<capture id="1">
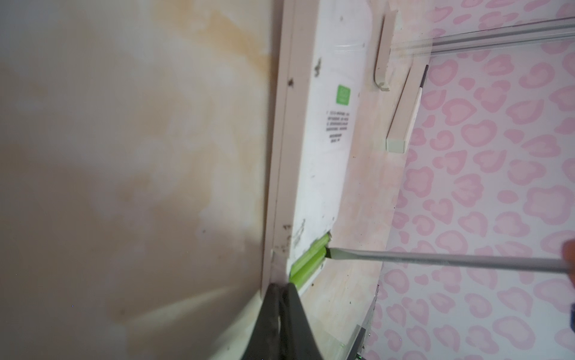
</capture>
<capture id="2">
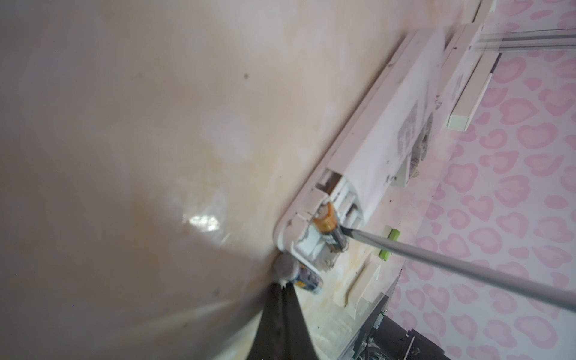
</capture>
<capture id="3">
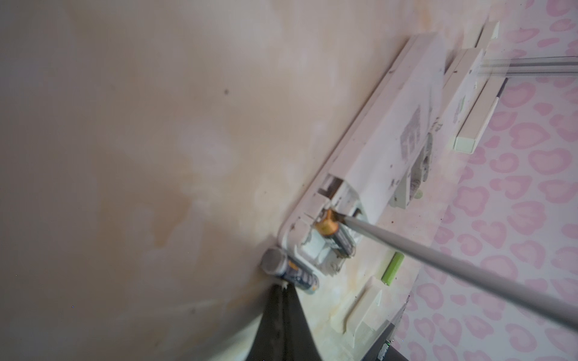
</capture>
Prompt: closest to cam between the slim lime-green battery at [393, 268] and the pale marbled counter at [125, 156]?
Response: Of the slim lime-green battery at [393, 268] and the pale marbled counter at [125, 156], the shallower in depth is the pale marbled counter.

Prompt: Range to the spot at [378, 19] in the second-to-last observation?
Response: The spot at [378, 19] in the second-to-last observation sits 8.2 centimeters from the camera.

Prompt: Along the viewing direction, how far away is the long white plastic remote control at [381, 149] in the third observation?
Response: The camera sees the long white plastic remote control at [381, 149] in the third observation at a depth of 9.1 centimeters.

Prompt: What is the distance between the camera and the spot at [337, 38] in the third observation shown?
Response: From where the picture was taken, the spot at [337, 38] in the third observation shown is about 7.2 centimeters away.

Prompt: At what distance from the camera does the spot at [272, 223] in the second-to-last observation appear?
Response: Measured from the camera, the spot at [272, 223] in the second-to-last observation is 7.8 centimeters away.

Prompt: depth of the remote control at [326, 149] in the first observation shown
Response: The remote control at [326, 149] in the first observation shown lies at roughly 8.8 centimeters from the camera.

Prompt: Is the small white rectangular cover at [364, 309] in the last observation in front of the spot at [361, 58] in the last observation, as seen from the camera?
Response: No.

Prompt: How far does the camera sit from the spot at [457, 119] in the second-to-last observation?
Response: Relative to the camera, the spot at [457, 119] in the second-to-last observation sits at a depth of 32.1 centimeters.

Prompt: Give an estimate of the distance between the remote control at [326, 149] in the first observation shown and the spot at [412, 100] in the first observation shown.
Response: The 3D distance between the remote control at [326, 149] in the first observation shown and the spot at [412, 100] in the first observation shown comes to 29.4 centimeters.

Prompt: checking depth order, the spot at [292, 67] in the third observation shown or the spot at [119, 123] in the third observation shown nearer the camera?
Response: Of the spot at [292, 67] in the third observation shown and the spot at [119, 123] in the third observation shown, the camera is closer to the spot at [119, 123] in the third observation shown.

